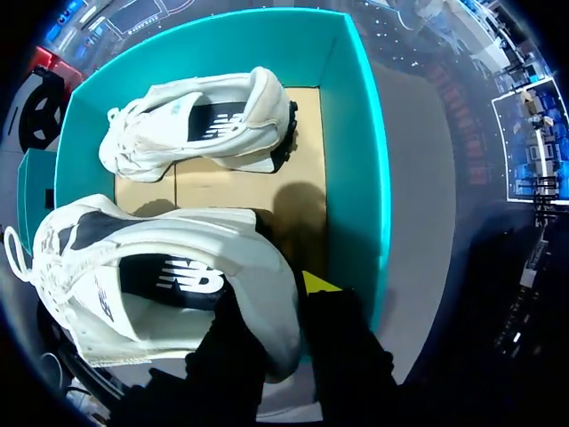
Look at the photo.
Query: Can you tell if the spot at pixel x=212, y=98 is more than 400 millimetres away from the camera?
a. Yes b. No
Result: b
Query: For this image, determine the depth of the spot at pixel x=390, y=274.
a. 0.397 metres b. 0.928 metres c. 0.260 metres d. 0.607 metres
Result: c
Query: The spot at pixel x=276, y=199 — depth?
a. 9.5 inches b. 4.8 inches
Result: a
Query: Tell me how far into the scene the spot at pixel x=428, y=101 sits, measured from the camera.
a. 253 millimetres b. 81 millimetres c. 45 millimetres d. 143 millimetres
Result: a
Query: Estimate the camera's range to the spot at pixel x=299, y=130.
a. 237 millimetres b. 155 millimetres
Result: a
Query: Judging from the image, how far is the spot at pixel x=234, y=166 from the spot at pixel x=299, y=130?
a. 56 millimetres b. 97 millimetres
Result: b
